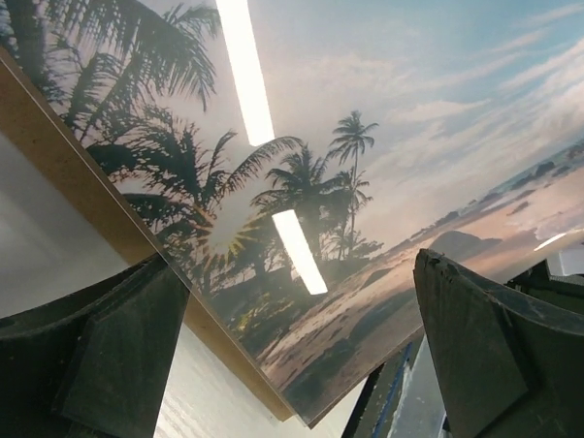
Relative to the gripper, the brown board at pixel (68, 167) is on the left.
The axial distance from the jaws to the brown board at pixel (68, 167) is 0.01 meters.
